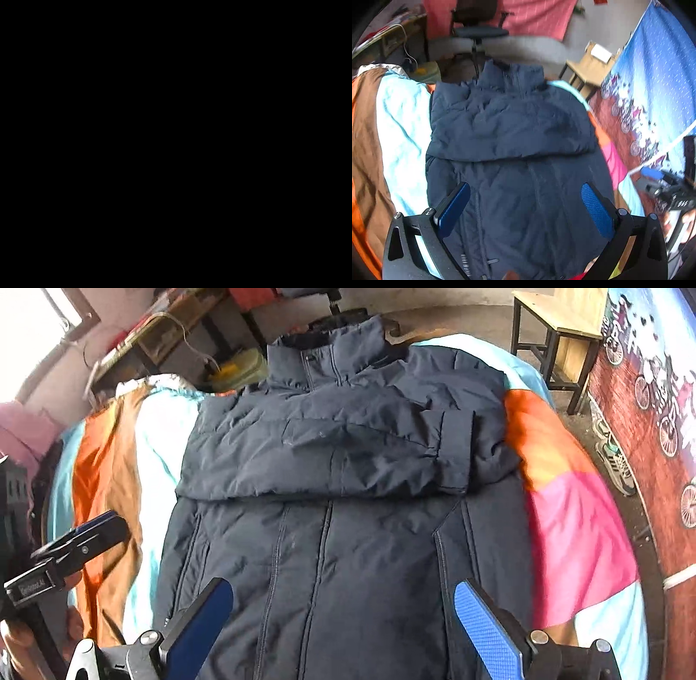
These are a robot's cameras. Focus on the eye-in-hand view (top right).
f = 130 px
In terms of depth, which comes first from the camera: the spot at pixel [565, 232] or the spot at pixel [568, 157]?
The spot at pixel [565, 232].
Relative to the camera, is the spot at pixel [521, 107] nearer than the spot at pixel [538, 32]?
Yes.
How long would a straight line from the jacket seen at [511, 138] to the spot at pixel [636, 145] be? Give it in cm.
92.6 cm.
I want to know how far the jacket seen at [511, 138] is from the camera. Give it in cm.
24.8 cm.
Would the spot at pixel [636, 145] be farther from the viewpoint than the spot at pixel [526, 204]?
Yes.
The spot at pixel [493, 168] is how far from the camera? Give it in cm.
25.4 cm.
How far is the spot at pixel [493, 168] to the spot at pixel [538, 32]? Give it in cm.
185.0 cm.
